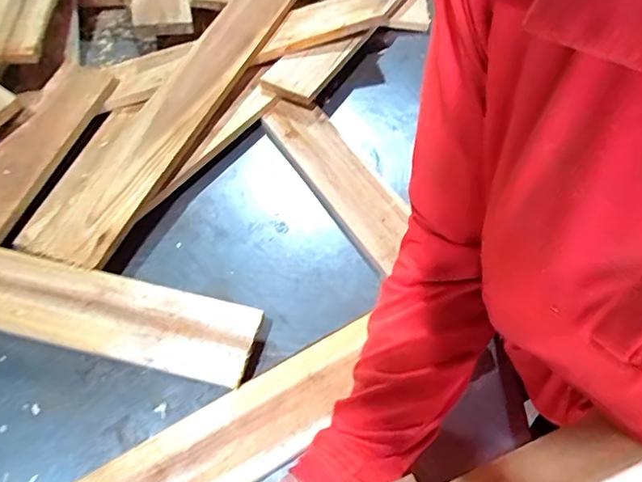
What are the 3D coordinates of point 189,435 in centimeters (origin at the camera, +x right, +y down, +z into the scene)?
(-11.8, 17.5, 42.0)

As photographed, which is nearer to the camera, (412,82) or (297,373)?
(297,373)

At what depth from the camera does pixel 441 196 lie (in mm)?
297

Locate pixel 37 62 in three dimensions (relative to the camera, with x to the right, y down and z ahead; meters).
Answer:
(-0.382, -0.241, 0.649)

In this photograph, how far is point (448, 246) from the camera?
32.4 centimetres

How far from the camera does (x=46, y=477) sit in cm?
42.3

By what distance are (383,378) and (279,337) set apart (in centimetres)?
18.2

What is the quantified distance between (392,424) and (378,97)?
0.50 m

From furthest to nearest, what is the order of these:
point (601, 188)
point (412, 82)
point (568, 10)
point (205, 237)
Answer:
point (412, 82)
point (205, 237)
point (601, 188)
point (568, 10)

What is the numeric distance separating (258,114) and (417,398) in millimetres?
458

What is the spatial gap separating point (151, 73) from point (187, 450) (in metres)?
0.50

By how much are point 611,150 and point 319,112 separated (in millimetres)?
524

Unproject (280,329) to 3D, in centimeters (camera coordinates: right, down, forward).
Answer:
(-4.2, 9.4, 49.4)

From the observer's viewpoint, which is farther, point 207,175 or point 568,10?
point 207,175

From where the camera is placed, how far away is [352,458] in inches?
12.63

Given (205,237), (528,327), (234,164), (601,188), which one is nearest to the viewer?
(601,188)

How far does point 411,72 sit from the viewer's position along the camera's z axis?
71.8 centimetres

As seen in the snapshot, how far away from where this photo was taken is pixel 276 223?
0.57m

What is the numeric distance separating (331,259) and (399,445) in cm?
25.5

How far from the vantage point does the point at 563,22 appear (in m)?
0.14

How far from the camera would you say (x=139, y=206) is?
53.4cm

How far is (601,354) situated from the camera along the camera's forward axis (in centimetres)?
19.6

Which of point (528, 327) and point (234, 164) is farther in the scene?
point (234, 164)
